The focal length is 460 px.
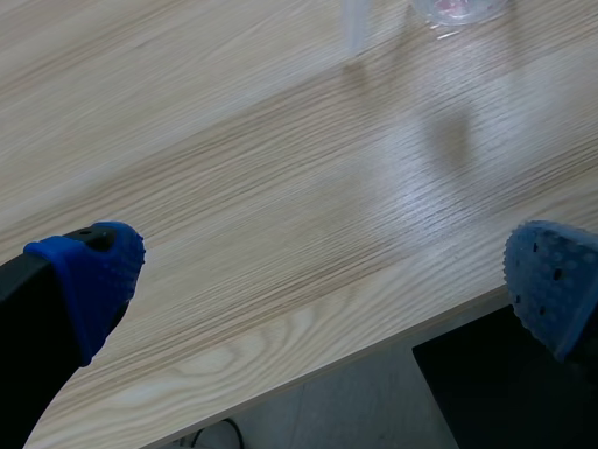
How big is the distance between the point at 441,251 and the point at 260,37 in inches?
9.48

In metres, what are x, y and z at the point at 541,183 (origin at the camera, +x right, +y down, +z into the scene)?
(0.138, -0.023, 0.263)

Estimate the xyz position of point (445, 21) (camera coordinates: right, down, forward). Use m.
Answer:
(0.106, -0.147, 0.332)

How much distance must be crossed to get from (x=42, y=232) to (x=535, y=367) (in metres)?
0.441

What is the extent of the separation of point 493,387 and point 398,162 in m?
0.262

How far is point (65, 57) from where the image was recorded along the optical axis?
45.0 cm

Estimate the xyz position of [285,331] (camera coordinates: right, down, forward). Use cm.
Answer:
(-0.8, 6.1, 26.2)

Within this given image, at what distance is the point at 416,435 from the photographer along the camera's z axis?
0.875 meters

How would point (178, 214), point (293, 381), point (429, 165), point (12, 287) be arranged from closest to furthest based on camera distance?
1. point (12, 287)
2. point (293, 381)
3. point (429, 165)
4. point (178, 214)

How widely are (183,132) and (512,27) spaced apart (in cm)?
25.0

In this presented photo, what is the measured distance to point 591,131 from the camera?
270 mm

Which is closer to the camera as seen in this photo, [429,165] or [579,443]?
[429,165]

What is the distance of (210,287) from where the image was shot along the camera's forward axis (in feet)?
0.943

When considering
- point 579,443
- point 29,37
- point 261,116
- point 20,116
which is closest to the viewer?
point 261,116

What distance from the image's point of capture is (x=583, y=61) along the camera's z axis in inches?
11.53

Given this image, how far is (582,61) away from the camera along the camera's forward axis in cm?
29.3

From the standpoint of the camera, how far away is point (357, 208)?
11.28 inches

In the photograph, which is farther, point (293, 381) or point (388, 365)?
point (388, 365)

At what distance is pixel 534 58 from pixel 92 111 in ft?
1.153

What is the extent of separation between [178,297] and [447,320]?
0.162 meters

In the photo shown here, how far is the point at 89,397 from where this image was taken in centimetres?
27.4

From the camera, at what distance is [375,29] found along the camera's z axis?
35.2 centimetres

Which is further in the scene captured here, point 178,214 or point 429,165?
point 178,214
